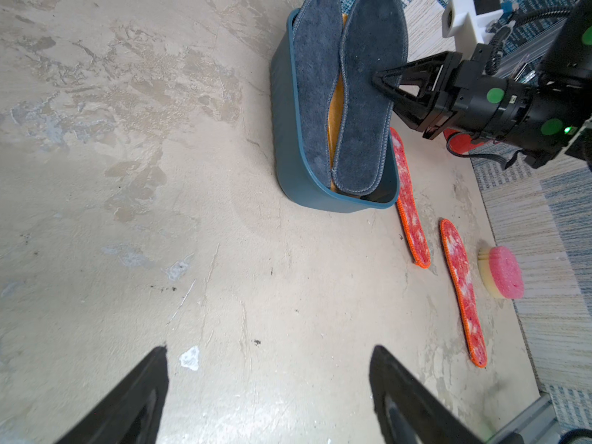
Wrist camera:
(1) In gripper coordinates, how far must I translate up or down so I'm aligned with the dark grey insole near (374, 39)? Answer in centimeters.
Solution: 13.4 centimetres up
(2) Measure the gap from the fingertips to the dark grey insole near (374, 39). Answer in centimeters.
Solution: 37.3 centimetres
